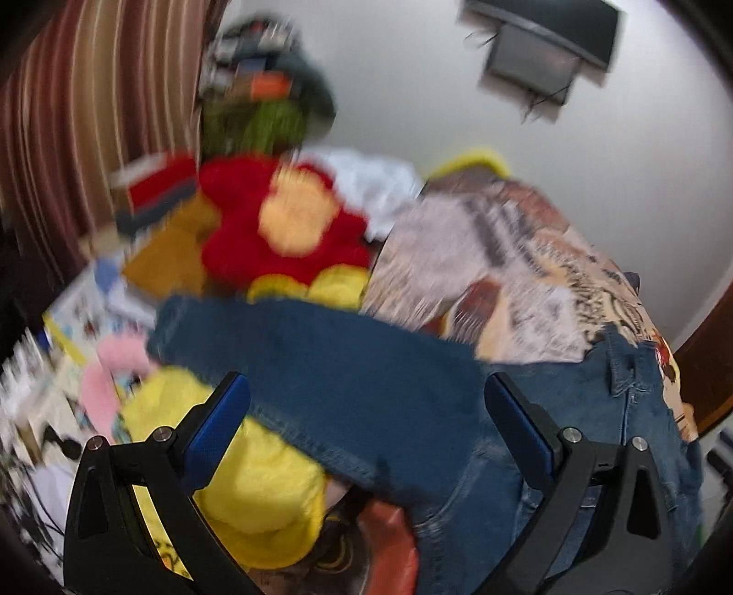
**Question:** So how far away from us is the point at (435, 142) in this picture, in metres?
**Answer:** 1.274

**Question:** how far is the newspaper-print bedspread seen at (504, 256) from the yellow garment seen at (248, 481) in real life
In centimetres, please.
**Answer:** 53.6

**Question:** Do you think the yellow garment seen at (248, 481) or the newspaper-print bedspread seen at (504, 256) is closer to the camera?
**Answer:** yellow garment

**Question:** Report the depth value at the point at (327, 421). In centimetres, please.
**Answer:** 19.8

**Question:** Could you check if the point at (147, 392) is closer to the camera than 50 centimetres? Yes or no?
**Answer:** Yes.

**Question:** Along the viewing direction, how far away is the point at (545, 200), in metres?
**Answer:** 0.616

